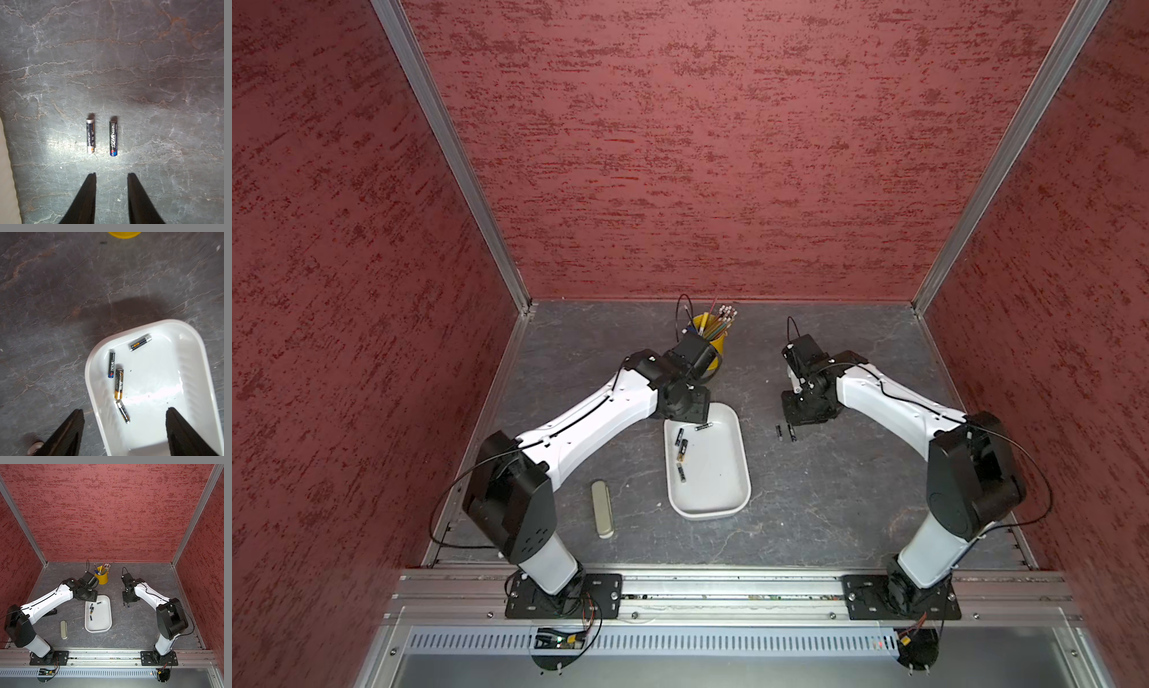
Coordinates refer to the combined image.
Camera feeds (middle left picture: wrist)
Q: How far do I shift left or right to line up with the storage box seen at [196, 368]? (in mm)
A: 108 millimetres right.
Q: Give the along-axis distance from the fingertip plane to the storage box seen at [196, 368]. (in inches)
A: 3.5 inches.
